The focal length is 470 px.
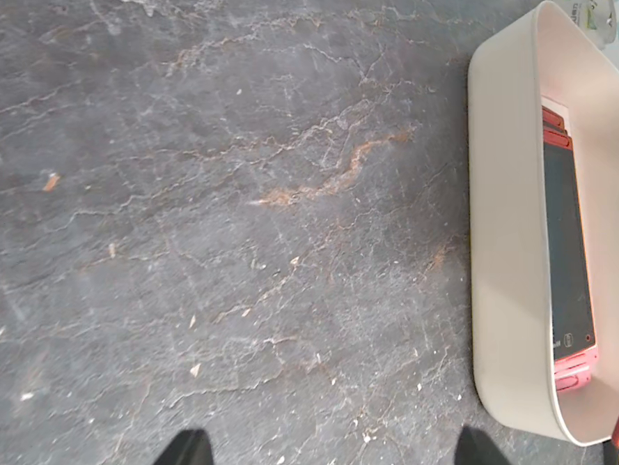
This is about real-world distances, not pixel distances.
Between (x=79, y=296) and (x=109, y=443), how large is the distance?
0.067 meters

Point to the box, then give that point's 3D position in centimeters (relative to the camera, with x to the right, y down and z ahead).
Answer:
(510, 256), at (16.6, 1.9, 38.1)

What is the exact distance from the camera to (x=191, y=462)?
82mm

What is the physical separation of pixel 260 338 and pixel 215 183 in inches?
3.69

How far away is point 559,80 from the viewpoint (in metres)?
0.547

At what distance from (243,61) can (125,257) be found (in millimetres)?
154

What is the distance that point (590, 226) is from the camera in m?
0.567

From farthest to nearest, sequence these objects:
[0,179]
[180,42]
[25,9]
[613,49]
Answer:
[613,49] > [180,42] > [25,9] > [0,179]

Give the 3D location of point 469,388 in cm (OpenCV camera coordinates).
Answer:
(14.3, 13.0, 40.5)

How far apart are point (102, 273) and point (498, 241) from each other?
1.021 ft

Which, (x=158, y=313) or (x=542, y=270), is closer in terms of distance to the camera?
(x=158, y=313)

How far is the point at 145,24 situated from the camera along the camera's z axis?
286mm

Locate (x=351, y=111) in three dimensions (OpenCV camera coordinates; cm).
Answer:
(3.5, -9.2, 38.7)

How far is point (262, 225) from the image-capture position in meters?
0.306

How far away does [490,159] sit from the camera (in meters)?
0.423

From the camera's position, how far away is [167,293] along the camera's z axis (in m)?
0.255

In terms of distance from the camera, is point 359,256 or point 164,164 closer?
point 164,164

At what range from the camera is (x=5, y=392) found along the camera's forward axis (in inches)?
7.89
